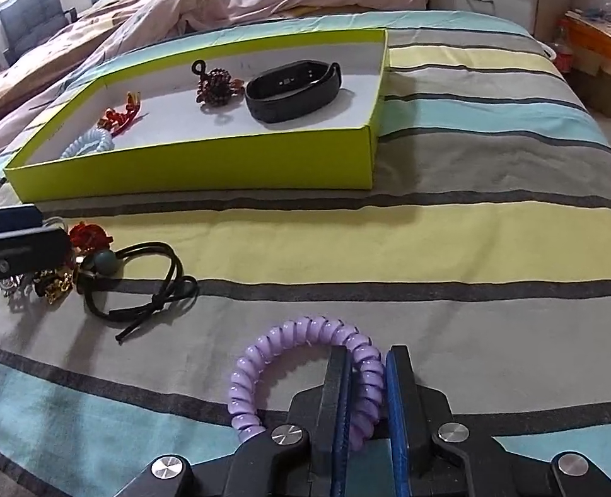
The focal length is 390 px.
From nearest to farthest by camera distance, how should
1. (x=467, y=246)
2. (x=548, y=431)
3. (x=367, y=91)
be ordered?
(x=548, y=431) < (x=467, y=246) < (x=367, y=91)

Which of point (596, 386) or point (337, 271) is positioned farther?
point (337, 271)

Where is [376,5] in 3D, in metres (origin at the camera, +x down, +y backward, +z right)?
(-0.728, -0.984, 0.185)

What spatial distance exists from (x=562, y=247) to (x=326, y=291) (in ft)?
0.332

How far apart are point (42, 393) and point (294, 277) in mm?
130

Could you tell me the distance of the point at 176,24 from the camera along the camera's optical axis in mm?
753

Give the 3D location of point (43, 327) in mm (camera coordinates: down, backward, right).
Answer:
(39, -165, -138)

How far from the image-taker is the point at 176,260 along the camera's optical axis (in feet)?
0.574

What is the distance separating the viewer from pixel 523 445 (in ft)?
0.308

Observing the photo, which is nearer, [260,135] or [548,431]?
[548,431]

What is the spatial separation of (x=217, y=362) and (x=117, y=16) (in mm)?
1638

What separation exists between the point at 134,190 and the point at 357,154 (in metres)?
0.134

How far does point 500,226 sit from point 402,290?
0.180 ft

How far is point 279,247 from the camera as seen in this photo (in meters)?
0.169

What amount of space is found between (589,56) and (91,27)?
5.858ft

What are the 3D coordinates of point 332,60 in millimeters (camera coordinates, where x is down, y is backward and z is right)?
(-145, -274, 17)

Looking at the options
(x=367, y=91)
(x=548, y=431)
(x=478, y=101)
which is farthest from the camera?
(x=367, y=91)

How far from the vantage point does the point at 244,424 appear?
0.116 metres

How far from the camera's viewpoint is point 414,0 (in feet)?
3.352

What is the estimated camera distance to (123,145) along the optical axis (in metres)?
0.262

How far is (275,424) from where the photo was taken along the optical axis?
0.384ft

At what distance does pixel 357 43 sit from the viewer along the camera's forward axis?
262 millimetres

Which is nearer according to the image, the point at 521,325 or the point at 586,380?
the point at 586,380
